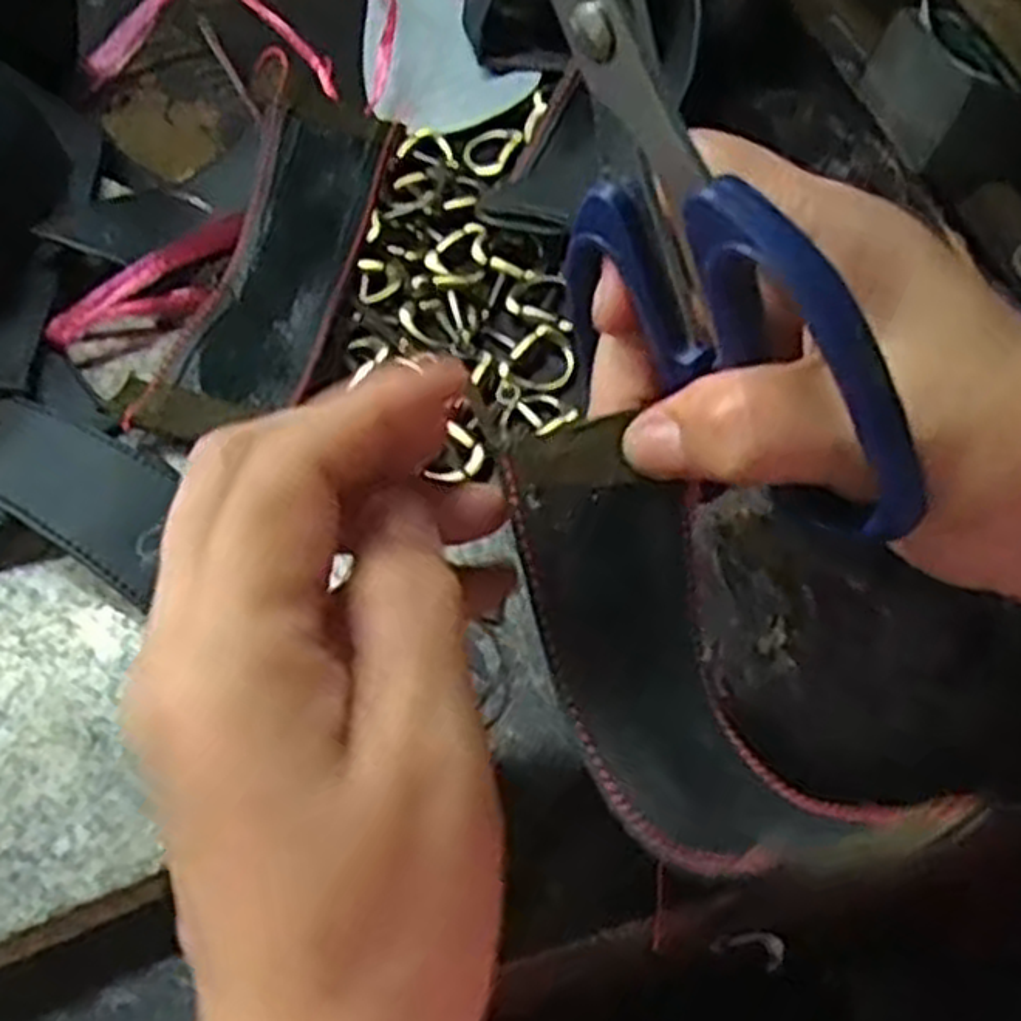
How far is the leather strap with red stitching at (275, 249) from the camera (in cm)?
33.3
